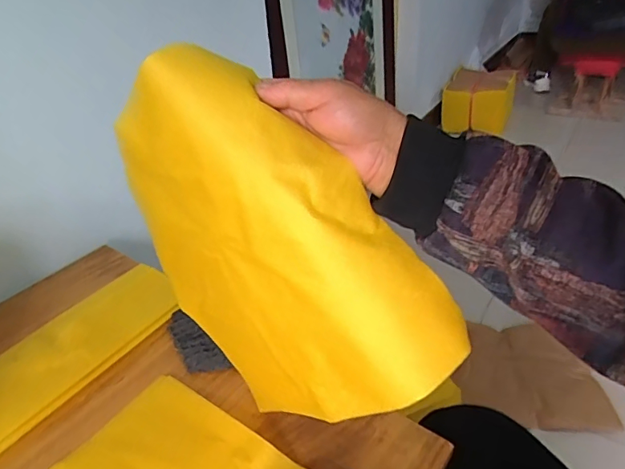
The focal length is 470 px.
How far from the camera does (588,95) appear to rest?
7.147 feet

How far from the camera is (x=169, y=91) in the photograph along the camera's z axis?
314 millimetres

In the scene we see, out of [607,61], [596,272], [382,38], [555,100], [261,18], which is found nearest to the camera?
[596,272]

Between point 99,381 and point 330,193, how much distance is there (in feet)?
1.41

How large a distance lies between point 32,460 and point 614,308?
0.55 m

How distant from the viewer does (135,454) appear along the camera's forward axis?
1.562ft

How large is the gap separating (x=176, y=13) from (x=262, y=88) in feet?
3.18

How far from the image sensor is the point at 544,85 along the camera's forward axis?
241.2cm

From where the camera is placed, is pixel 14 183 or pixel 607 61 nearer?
pixel 14 183

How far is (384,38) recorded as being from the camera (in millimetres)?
1574

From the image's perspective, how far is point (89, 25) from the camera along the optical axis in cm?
117.6

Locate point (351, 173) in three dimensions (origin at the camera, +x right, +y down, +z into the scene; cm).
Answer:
(2.7, -4.3, 33.2)

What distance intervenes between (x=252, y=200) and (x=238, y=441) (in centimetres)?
28.7

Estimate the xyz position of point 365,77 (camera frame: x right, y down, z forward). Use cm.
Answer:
(17.7, -53.5, 160.3)

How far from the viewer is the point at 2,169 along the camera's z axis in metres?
1.31

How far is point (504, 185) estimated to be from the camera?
0.991ft

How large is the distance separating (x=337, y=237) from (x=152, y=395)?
1.144ft

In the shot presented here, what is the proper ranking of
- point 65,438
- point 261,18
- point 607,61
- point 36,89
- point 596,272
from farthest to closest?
point 607,61
point 36,89
point 261,18
point 65,438
point 596,272

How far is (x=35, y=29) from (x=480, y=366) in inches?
53.88

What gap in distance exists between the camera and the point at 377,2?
152.1 cm

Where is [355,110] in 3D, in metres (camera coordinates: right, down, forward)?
(0.028, -0.083, 0.313)

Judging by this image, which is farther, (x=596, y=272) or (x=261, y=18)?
(x=261, y=18)

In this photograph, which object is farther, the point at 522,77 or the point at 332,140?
the point at 522,77
